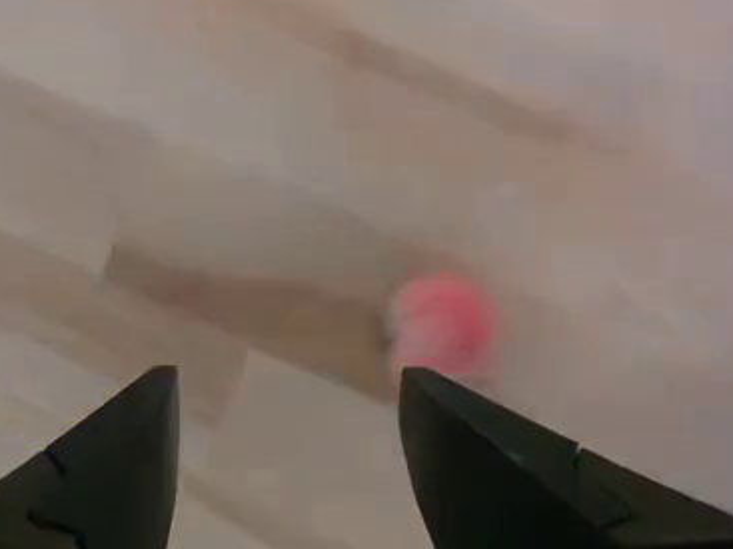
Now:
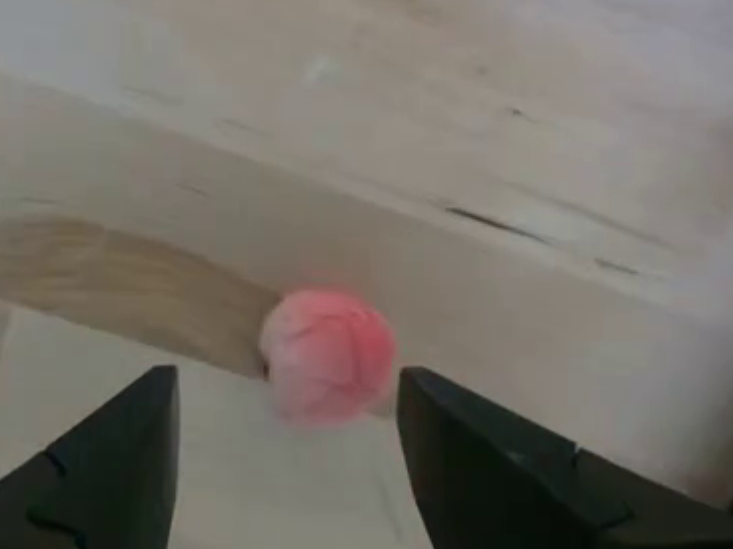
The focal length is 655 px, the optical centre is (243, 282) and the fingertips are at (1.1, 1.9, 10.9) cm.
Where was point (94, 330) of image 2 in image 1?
[302, 370]
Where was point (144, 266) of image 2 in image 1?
[343, 323]
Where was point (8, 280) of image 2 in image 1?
[245, 325]
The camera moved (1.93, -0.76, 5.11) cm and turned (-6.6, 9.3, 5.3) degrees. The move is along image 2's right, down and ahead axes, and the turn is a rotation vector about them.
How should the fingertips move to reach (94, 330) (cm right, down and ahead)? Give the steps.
Same point in image 1: (302, 370)
Lens distortion: small
With the camera's turn undone = (302, 370) rotated by (6.6, -9.3, -5.3) degrees = (200, 293)
Disparity in x = 200 - 94 = 106 px
Pixels from centre = 200 - 243 = -43 px
Depth = (focal length · move right - pixels from centre · move ahead) / disparity = (655 · 1.93 - (-43) · 5.11) / 106 = (1264.15 - (-219.73)) / 106 = 1483.88 / 106 = 14.0 cm
Right of the camera = (x - centre x) · depth / focal length = (94 - 243) · 14.0 / 655 = -3.2 cm
Down from the camera = (y - centre y) · depth / focal length = (330 - 282) · 14.0 / 655 = 1.0 cm
From the fingertips = (right, down, depth) - fingertips = (-3.2, 1.0, 14.0) - (1.1, 1.9, 10.9) = (-4.3, -0.9, 3.1) cm
Is that point where the fingertips would close? no
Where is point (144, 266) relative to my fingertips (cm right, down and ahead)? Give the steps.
Same point in image 1: (343, 323)
Lens distortion: small
With the camera's turn undone = (343, 323) rotated by (6.6, -9.3, -5.3) degrees = (236, 243)
Disparity in x = 236 - 144 = 92 px
Pixels from centre = 236 - 243 = -7 px
Depth = (focal length · move right - pixels from centre · move ahead) / disparity = (655 · 1.93 - (-7) · 5.11) / 92 = (1264.15 - (-35.77)) / 92 = 1299.92 / 92 = 14.1 cm
Right of the camera = (x - centre x) · depth / focal length = (144 - 243) · 14.1 / 655 = -2.1 cm
Down from the camera = (y - centre y) · depth / focal length = (266 - 282) · 14.1 / 655 = -0.3 cm
From the fingertips = (right, down, depth) - fingertips = (-2.1, -0.3, 14.1) - (1.1, 1.9, 10.9) = (-3.2, -2.2, 3.2) cm
Is that point where the fingertips would close? no
